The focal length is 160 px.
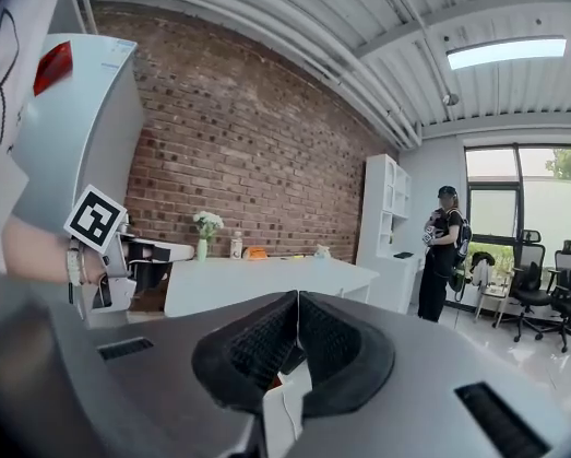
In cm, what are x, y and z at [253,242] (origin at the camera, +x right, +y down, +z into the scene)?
(-23.1, 9.7, 120.3)

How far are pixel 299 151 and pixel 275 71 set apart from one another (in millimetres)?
756

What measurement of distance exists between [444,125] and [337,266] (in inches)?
113.54

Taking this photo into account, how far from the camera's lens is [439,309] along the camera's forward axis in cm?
124.5

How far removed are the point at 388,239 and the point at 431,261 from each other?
551mm

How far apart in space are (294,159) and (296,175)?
0.139 meters

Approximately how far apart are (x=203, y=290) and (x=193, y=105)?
1081 millimetres

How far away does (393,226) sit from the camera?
242.4 cm

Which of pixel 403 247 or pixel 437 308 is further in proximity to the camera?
pixel 403 247

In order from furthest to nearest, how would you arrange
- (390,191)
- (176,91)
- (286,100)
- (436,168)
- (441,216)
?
(436,168) > (390,191) > (441,216) > (286,100) > (176,91)

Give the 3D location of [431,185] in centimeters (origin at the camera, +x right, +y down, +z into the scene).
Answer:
(226.9, -64.2, 194.5)

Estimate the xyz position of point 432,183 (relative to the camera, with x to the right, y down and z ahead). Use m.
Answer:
(2.285, -0.675, 1.930)

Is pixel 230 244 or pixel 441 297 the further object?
pixel 441 297

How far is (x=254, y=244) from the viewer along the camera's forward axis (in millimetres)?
1210

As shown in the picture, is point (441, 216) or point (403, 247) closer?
point (441, 216)

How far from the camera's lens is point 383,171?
1.563 meters

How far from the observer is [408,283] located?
1453 mm

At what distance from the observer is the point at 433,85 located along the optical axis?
3.645 feet

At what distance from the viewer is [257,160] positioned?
1.127m

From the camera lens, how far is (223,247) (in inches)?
42.91

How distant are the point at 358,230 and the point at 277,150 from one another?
4.381 ft

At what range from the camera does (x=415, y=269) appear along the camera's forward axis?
5.009ft

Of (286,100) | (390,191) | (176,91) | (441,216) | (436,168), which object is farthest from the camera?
(436,168)
